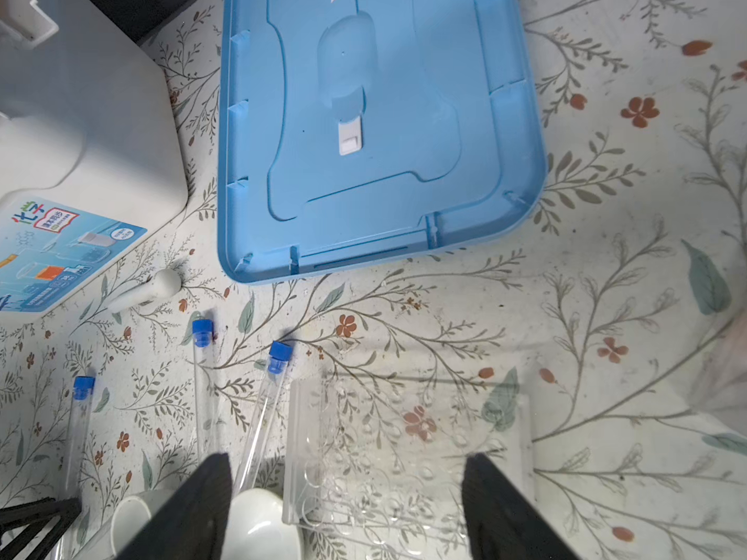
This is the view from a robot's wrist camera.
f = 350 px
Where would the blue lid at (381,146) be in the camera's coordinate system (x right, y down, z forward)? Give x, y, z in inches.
(1.0, -3.4, 10.2)

